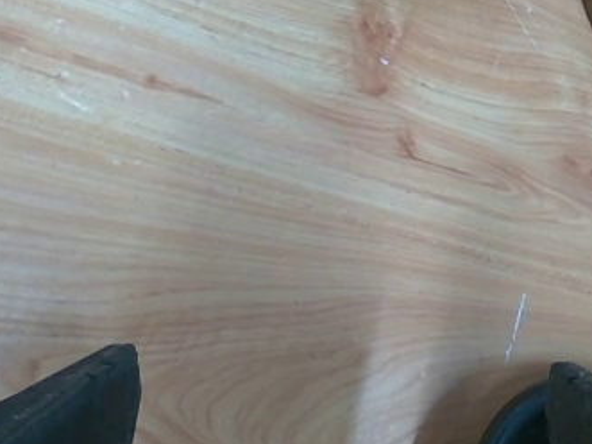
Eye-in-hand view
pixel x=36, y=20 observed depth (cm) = 19
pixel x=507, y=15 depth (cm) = 23
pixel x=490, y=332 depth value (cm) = 21
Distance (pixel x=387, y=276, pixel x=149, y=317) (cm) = 7
